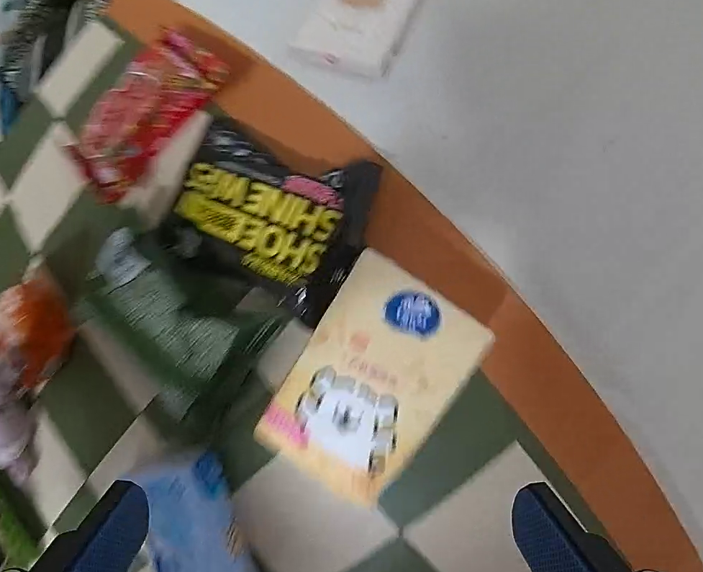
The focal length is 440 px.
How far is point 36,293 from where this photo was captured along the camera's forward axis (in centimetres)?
27.5

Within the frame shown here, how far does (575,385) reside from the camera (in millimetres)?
229

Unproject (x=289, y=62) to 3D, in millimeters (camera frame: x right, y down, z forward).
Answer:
(-40, -156, 278)

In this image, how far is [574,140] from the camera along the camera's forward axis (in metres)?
0.240

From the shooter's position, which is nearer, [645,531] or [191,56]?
[645,531]

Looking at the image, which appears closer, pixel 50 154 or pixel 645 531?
pixel 645 531

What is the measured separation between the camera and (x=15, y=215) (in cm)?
32.4

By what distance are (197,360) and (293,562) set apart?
147 millimetres

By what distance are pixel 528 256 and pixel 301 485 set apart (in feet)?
0.630

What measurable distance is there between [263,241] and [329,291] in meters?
0.051

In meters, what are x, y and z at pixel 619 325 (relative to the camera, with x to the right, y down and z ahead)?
(0.157, 0.017, 0.226)

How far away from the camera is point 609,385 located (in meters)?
0.224

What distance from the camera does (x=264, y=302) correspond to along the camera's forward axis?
264mm

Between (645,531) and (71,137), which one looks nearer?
(645,531)

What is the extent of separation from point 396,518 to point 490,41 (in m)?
0.310

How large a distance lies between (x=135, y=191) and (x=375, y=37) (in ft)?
0.654

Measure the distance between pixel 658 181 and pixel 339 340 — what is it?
227 millimetres

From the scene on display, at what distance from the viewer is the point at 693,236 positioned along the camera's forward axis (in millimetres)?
221

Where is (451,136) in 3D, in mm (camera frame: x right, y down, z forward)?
(60, -91, 253)

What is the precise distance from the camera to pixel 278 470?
10.05 inches

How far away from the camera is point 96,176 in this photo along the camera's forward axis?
0.995ft
